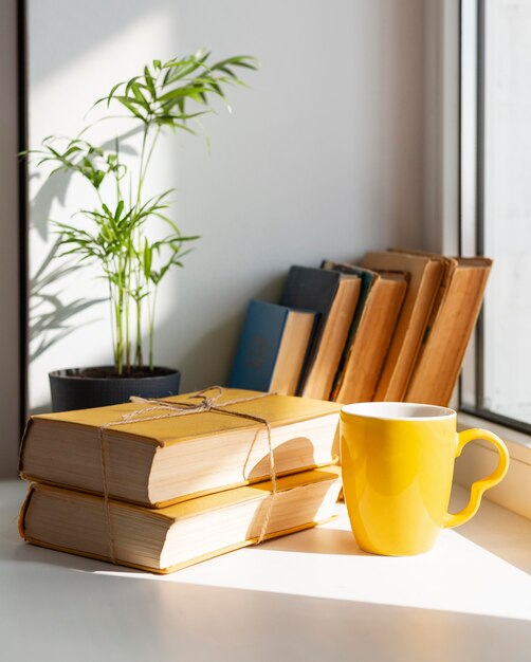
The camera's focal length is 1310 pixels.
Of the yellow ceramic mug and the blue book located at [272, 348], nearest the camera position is the yellow ceramic mug.
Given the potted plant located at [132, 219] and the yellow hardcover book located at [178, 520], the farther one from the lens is the potted plant.
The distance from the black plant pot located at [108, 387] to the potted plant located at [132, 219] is 0.152 meters.
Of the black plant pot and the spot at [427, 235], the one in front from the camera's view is the black plant pot.
